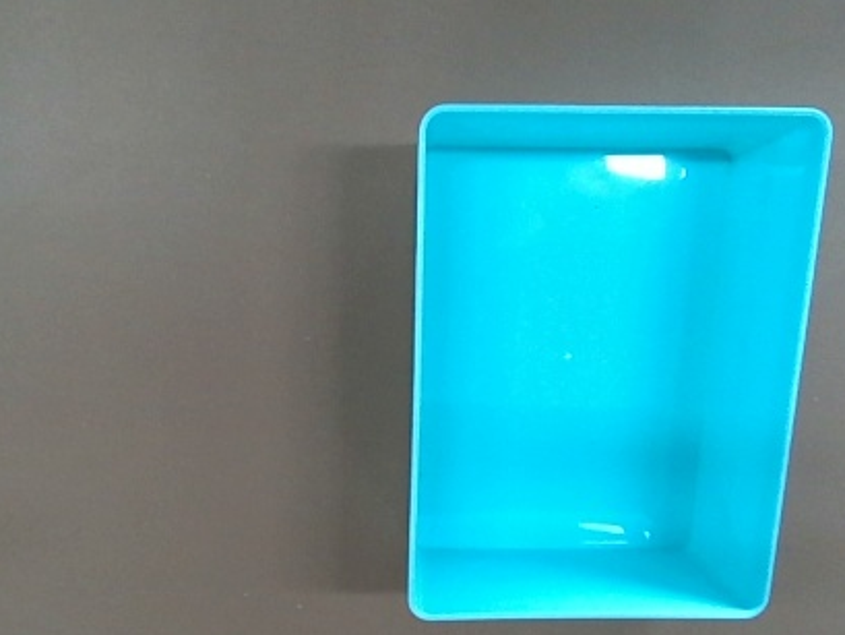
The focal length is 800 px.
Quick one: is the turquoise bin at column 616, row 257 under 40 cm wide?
Yes

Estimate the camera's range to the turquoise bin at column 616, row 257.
58 cm

